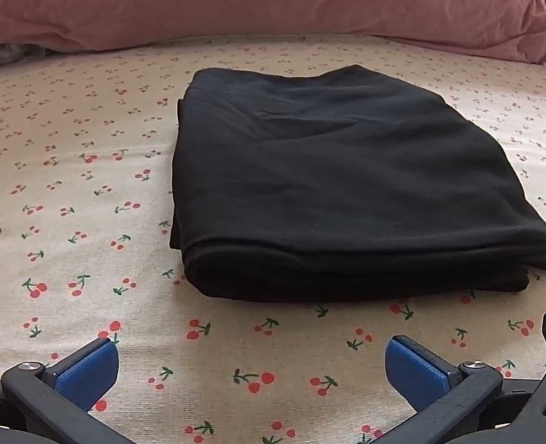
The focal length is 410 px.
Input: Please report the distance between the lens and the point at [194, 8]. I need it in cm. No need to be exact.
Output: 56 cm
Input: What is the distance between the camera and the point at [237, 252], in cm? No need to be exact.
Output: 19 cm
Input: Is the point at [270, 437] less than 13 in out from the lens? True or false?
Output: True
